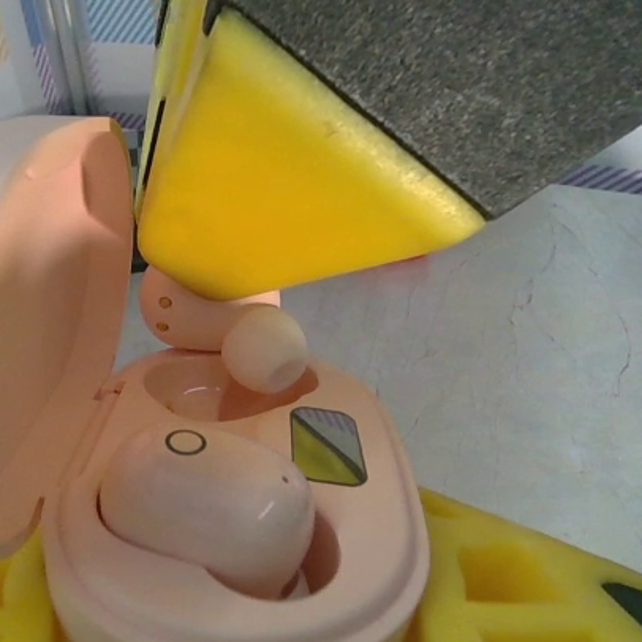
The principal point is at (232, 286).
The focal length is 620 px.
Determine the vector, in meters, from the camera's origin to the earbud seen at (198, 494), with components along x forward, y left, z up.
(0.059, 0.003, -0.020)
